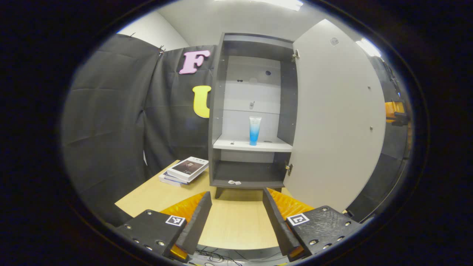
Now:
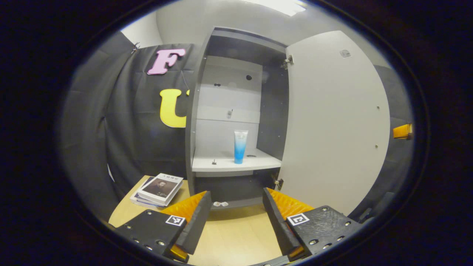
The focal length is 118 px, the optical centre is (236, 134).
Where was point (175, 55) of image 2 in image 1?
[201, 56]
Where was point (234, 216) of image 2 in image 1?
[246, 197]
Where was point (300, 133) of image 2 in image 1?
[305, 119]
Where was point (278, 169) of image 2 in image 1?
[289, 154]
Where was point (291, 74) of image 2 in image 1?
[298, 67]
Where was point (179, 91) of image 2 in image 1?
[209, 87]
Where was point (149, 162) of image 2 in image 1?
[182, 147]
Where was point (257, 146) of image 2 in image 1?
[277, 135]
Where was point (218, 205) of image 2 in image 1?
[232, 183]
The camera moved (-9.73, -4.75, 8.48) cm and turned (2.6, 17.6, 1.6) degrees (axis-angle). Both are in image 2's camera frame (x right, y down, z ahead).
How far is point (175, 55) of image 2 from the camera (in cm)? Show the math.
Same point in image 1: (201, 56)
Lens distortion: too large to triangulate
Depth: about 74.1 cm
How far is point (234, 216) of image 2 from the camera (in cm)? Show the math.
Same point in image 1: (246, 197)
Lens distortion: too large to triangulate
Depth: about 48.0 cm
